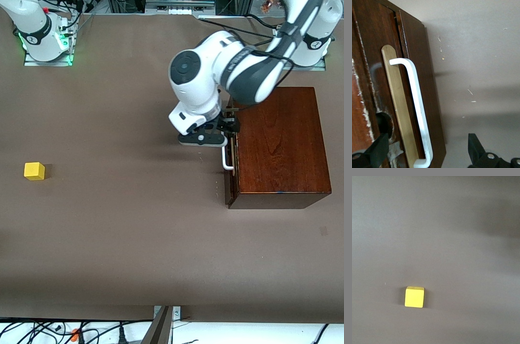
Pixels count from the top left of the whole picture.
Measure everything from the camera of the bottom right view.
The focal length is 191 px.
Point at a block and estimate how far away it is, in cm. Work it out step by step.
Pixel: (415, 297)
Opposite edges: (404, 296), (424, 297)
Span in pixels = √((424 − 404)² + (297 − 296)²) = 20 px
Actual span ≈ 5.3 cm
Depth = focal length × actual span / span in pixels = 191 × 5.3 / 20 = 50.6 cm
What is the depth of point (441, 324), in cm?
58.3
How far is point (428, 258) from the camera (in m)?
0.551
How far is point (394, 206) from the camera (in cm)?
53.1
